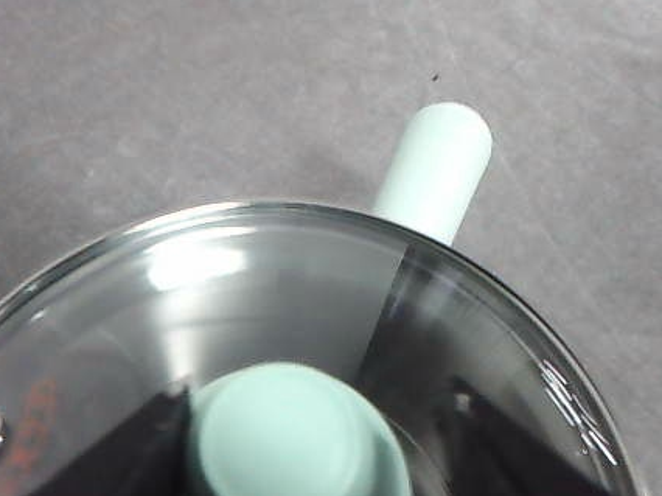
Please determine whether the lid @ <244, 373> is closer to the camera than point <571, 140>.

yes

